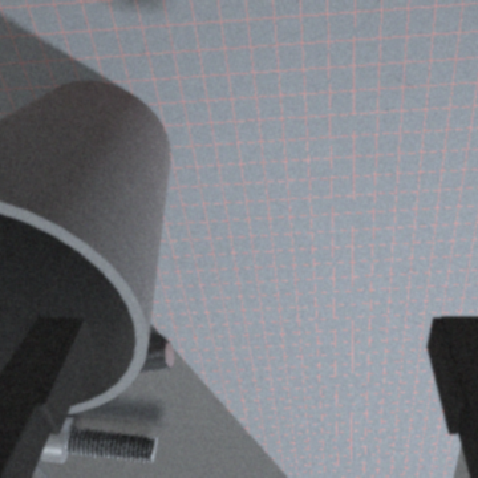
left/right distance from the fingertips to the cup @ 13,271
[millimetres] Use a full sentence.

Centering the tool tip on the cup @ 13,271 calls for a sideways translation of 87 millimetres left.

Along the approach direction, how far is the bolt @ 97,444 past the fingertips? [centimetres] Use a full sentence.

Depth-wise, along the approach, the bolt @ 97,444 lies in front of the fingers by 8.4 centimetres.

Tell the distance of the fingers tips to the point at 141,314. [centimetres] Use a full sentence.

Right now, the point at 141,314 is 3.0 centimetres from the gripper tips.

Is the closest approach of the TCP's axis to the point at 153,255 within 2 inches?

yep

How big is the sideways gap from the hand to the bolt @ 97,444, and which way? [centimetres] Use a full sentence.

I need to move sideways to line up with the bolt @ 97,444, and the move is 10.6 centimetres left.

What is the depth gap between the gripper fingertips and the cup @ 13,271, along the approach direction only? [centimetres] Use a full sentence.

Along where the gripper points, the separation between its tips and the cup @ 13,271 is 5.1 centimetres.

